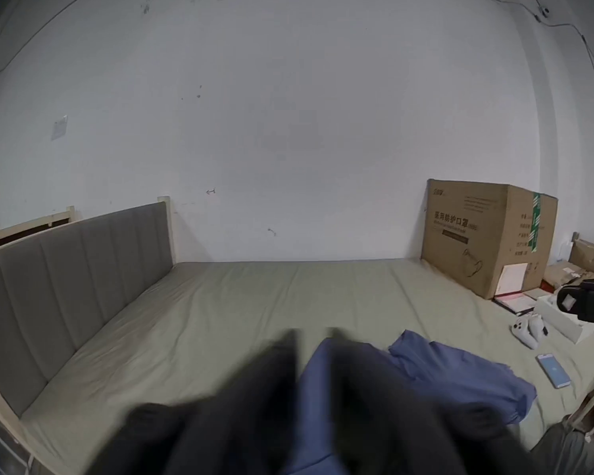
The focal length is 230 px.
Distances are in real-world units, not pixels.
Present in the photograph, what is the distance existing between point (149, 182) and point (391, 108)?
1.450 meters

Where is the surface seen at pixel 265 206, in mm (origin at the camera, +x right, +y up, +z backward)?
(-170, 165, -1191)

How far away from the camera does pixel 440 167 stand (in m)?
1.172

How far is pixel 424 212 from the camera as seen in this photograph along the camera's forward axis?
4.071ft

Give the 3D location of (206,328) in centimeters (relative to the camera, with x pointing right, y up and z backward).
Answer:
(-28.0, -27.8, -62.4)

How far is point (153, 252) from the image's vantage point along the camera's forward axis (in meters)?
0.952

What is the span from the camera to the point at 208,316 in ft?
2.265

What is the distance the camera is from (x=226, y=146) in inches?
43.42

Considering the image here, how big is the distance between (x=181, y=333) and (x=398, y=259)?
3.859ft

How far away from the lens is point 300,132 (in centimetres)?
110.4

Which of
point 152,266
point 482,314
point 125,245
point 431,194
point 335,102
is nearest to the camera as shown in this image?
point 482,314

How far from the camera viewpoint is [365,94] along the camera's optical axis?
105.5cm

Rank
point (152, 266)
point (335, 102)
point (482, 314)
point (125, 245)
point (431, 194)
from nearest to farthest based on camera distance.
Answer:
point (482, 314), point (125, 245), point (152, 266), point (335, 102), point (431, 194)

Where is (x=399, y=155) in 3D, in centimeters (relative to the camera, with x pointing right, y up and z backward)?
(58.1, 47.2, -115.2)

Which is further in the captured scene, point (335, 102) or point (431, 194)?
point (431, 194)

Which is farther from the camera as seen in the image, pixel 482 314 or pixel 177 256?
pixel 177 256

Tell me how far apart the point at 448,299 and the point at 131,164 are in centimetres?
177.4

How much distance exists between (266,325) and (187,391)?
1.047 ft

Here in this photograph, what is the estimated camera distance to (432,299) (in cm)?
76.5

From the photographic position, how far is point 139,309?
689 mm

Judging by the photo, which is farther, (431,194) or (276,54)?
(431,194)

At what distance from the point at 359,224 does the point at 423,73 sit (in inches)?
42.01

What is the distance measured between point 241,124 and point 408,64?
1066mm
